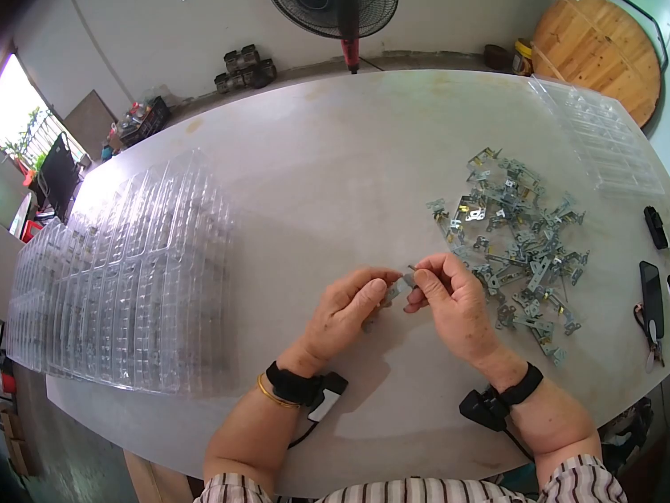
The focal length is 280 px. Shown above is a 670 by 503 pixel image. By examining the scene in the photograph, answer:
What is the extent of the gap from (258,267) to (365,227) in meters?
0.190

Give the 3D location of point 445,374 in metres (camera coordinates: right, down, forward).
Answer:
(0.152, 0.173, 0.336)

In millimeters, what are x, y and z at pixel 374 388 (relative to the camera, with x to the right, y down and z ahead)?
(50, 189, 344)

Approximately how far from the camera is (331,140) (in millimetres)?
545

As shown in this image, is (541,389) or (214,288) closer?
(541,389)

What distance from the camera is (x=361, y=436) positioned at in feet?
1.039

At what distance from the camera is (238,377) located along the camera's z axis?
37.7 cm

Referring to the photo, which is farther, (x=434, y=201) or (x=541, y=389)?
(x=434, y=201)

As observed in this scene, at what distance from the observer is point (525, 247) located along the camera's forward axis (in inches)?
14.67

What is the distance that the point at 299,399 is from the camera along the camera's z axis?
31.5 cm

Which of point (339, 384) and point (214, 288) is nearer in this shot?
point (339, 384)

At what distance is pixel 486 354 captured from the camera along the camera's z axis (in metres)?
0.248

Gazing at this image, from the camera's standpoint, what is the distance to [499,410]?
248mm

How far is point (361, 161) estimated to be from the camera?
0.506 metres

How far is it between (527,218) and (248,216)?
510 millimetres

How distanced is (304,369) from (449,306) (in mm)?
186

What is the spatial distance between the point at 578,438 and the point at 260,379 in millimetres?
433

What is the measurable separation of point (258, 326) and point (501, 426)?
385 mm

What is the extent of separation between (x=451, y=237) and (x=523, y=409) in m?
0.278

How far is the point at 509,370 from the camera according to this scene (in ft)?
0.782

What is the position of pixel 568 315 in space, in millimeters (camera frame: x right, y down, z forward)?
(371, 103, 312)
